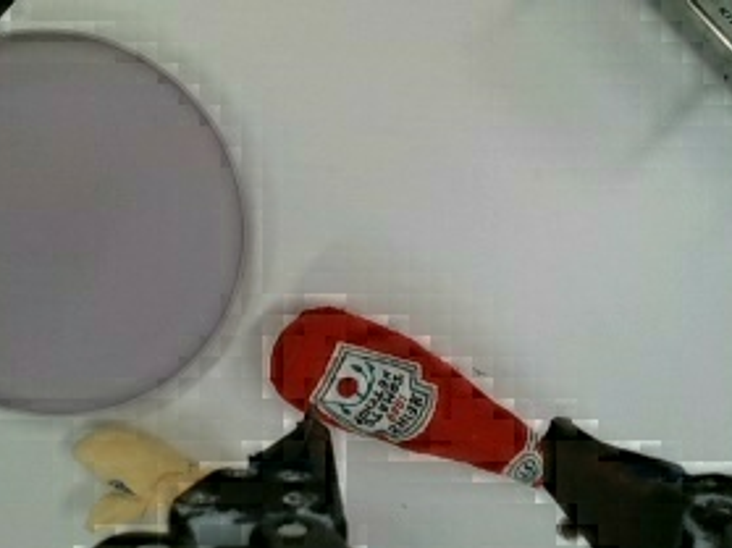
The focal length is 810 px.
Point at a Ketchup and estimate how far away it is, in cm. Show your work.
Position in the image: (400, 399)
Edge pixels: (394, 445), (431, 353)
Apparent size = √((431 − 394)² + (445 − 353)²) = 99 px
True size ≈ 6.2 cm
Distance = focal length × true size ÷ apparent size = 810 × 6.2 ÷ 99 = 50.7 cm
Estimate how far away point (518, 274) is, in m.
0.548
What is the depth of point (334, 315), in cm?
51.3
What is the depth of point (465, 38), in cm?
55.5
